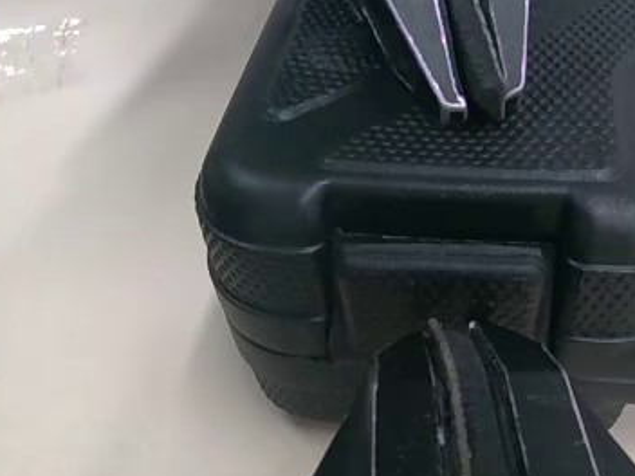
[request] Which one's nearer, the point at (453, 121) or the point at (0, 49)?
[reply] point at (453, 121)
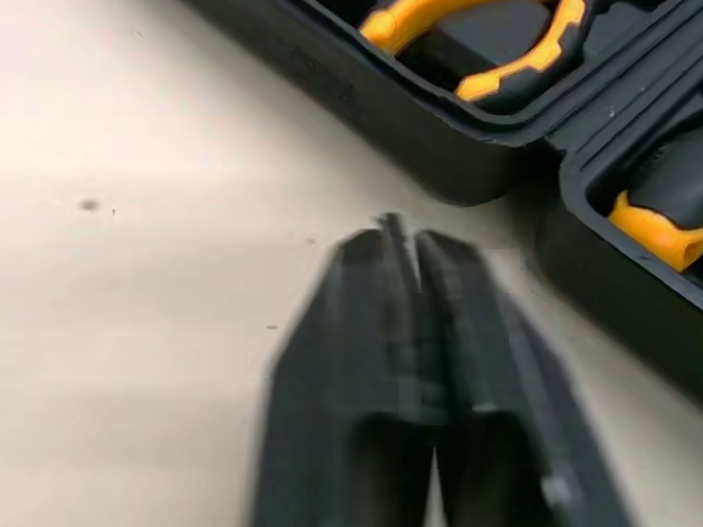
[request] Which one's nearer, the point at (694, 474) or the point at (606, 202)?
[reply] point at (694, 474)
